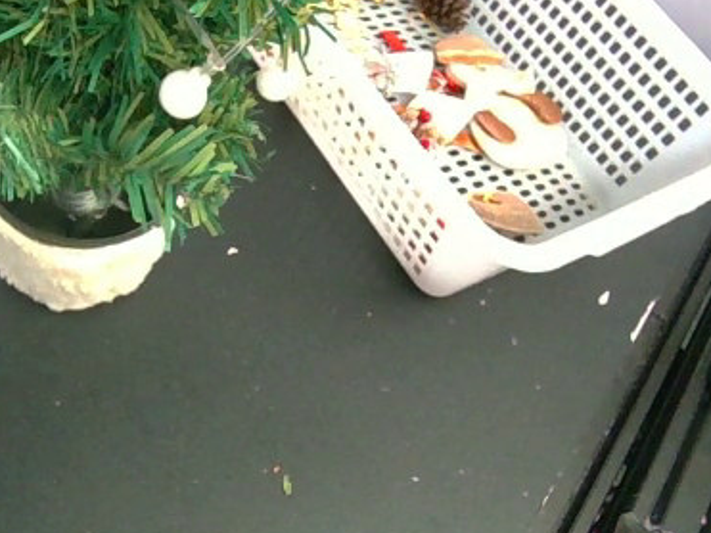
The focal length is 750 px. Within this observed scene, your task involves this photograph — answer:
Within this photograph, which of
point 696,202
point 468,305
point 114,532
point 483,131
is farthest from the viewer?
point 483,131

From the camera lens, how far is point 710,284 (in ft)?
1.850

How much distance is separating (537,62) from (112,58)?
0.415 meters

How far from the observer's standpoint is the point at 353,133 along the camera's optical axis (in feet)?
1.434

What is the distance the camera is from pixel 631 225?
1.294ft

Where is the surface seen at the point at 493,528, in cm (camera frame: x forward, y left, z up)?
(39.5, -7.2, -13.7)

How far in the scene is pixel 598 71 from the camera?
0.556 meters

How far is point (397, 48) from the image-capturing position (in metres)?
0.573

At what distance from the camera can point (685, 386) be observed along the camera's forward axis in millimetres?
499

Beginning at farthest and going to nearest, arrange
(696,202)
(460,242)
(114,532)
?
1. (696,202)
2. (460,242)
3. (114,532)

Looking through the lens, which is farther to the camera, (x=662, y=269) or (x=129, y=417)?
(x=662, y=269)

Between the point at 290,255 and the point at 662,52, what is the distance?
290 millimetres

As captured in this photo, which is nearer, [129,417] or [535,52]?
[129,417]

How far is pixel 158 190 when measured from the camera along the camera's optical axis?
0.835ft

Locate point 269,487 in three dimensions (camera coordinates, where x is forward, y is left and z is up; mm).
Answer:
(362, 42, -109)

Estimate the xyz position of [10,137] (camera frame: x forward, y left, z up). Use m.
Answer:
(0.215, 0.102, 0.038)

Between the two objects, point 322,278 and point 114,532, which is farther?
point 322,278

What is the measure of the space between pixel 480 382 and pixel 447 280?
63 mm

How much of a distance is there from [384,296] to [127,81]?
0.786 feet

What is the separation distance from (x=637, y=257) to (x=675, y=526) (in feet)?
0.631

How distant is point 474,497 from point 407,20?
37.4 centimetres

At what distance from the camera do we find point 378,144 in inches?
16.47

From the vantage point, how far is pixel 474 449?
417mm
